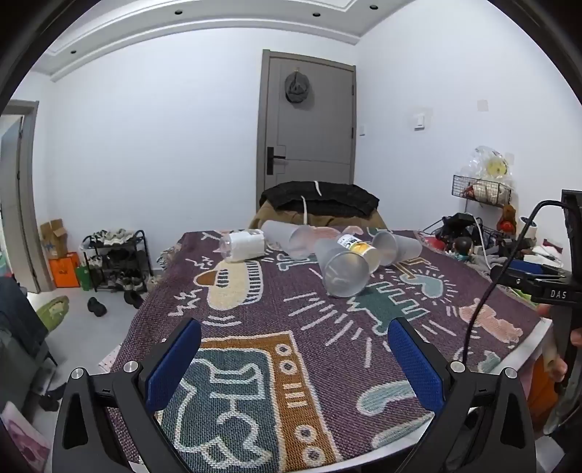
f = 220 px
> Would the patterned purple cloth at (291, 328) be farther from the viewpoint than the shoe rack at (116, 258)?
no
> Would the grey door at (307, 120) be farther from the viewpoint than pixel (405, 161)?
yes
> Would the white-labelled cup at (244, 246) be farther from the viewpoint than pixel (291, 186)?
no
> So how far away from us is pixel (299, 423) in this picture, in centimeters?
17.3 cm
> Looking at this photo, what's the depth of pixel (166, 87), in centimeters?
127.8 cm
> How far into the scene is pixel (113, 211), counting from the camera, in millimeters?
1522 mm
